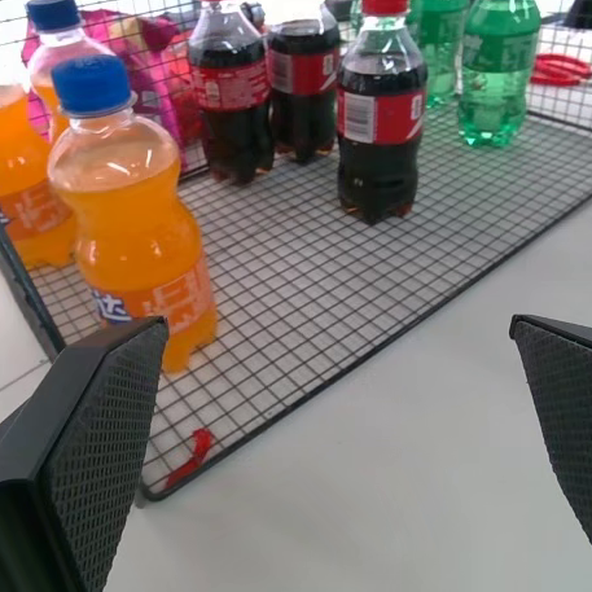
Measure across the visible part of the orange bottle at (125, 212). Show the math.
True size ≈ 16.1 cm
Opposite edges: (85, 58), (168, 372)
Apparent size = √((168 - 85)² + (372 - 58)²) = 325 px
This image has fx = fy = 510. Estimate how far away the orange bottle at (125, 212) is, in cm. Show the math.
Depth = focal length · true size / apparent size = 510 · 16.1 / 325 = 25.3 cm
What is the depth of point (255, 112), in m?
0.404
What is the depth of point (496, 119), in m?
0.451
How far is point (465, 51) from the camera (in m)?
0.430
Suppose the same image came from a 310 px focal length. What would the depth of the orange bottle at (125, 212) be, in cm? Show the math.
Depth = focal length · true size / apparent size = 310 · 16.1 / 325 = 15.4 cm
